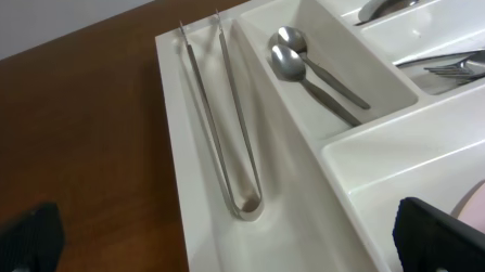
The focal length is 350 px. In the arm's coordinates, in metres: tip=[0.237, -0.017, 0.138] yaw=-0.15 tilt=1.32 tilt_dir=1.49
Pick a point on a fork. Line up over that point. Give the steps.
Fork: at (476, 64)
Going straight down, the gripper lands: below the image
Offset right in the image ≈ 0.178 m
Offset up in the image ≈ 0.194 m
Image right, in the arm's axes = (cos(yaw), sin(yaw)) = (cos(-0.15), sin(-0.15)) = (0.989, -0.149)
Image up, in the arm's axes = (-sin(yaw), cos(yaw)) = (0.149, 0.989)
Move = offset right × image right + offset up × image up = 0.178 × (0.989, -0.149) + 0.194 × (0.149, 0.989) = (0.205, 0.165) m
Target = tip + move = (0.237, -0.017) + (0.205, 0.165) = (0.442, 0.148) m
Distance to move = √(0.205² + 0.165²) = 0.263 m
Lined up before moving (within 0.02 m)? 0.263 ≥ 0.02, so no
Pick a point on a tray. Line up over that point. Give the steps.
Tray: at (445, 136)
Going straight down, the gripper lands: below the image
Offset right in the image ≈ 0.118 m
Offset up in the image ≈ 0.116 m
Image right, in the arm's axes = (cos(yaw), sin(yaw)) = (cos(-0.15), sin(-0.15)) = (0.989, -0.149)
Image up, in the arm's axes = (-sin(yaw), cos(yaw)) = (0.149, 0.989)
Move = offset right × image right + offset up × image up = 0.118 × (0.989, -0.149) + 0.116 × (0.149, 0.989) = (0.134, 0.097) m
Target = tip + move = (0.237, -0.017) + (0.134, 0.097) = (0.371, 0.080) m
Distance to move = √(0.134² + 0.097²) = 0.165 m
Lined up before moving (within 0.02 m)? 0.165 ≥ 0.02, so no
